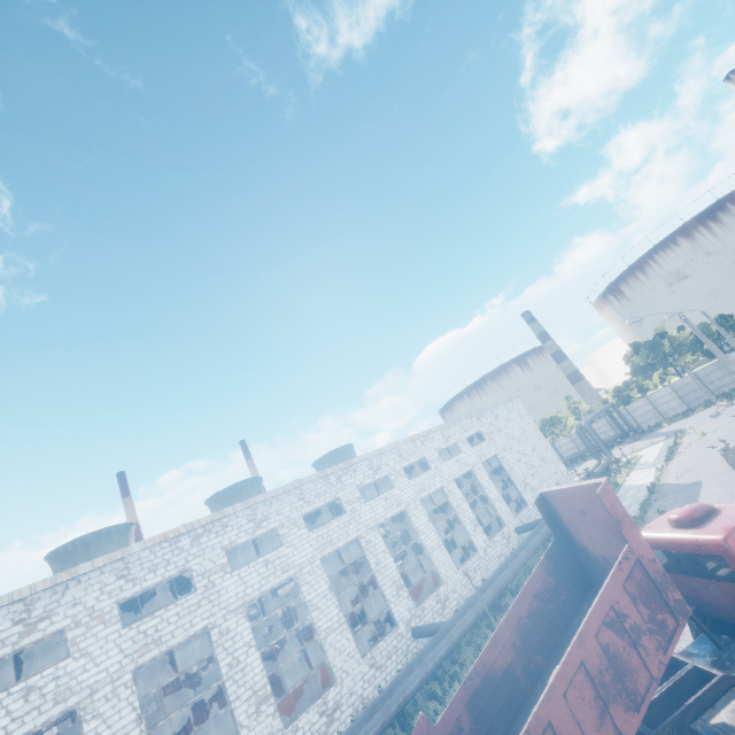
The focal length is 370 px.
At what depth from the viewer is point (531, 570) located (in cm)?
2288

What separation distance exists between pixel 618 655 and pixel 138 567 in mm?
17518

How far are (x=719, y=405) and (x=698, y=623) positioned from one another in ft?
142

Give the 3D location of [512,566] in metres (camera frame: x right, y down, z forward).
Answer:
(8.62, 11.82, 21.80)

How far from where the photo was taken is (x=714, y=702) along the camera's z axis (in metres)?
7.18

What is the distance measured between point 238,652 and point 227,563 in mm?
3641

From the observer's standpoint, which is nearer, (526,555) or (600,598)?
(600,598)

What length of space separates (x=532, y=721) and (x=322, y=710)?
14692 mm

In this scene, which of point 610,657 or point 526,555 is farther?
point 526,555

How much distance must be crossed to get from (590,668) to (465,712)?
382 cm

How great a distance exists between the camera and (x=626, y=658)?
6.75 meters

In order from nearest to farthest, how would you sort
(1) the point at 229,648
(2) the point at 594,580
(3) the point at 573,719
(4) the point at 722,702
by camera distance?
(3) the point at 573,719
(4) the point at 722,702
(2) the point at 594,580
(1) the point at 229,648

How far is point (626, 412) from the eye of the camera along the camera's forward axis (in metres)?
50.6

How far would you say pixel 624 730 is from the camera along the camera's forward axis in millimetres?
6320

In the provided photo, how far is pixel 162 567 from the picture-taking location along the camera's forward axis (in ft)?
53.7

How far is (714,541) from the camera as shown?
7.95 metres

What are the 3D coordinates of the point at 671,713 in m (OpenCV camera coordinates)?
(6.28, 7.16, 7.60)

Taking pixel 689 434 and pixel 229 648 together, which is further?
pixel 689 434

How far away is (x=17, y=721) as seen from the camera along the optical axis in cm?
1205

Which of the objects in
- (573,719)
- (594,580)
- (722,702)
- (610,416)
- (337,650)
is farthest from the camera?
(610,416)

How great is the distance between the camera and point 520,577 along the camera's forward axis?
918 inches

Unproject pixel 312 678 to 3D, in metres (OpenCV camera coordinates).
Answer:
(-2.89, 16.47, 19.48)

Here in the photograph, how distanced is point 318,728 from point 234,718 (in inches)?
149
